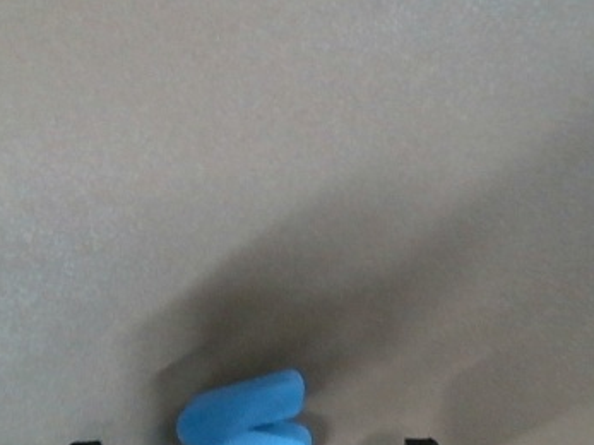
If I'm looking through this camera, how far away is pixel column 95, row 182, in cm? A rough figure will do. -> 16 cm
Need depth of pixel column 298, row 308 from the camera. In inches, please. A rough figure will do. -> 6 in
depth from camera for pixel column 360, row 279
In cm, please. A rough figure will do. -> 16 cm
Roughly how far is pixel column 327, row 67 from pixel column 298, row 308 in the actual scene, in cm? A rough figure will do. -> 6 cm
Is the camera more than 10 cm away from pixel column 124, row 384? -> Yes
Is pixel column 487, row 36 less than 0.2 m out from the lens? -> Yes
